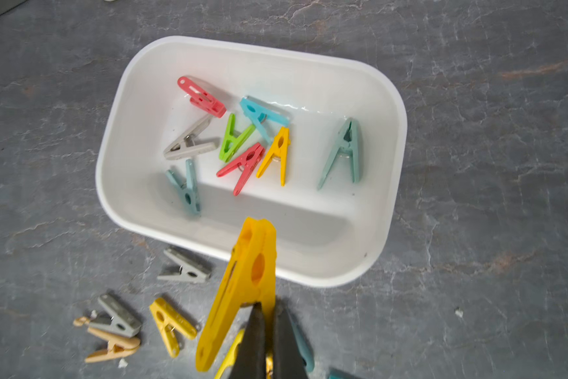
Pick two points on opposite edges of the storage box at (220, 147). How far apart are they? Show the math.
Physical size ≈ 24.5 cm
Edge pixels: (107, 121), (398, 189)
Apparent size = √((398 − 107)² + (189 − 121)²) = 299 px
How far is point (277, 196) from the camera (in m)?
0.232
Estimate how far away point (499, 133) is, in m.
0.210
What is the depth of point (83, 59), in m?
0.295
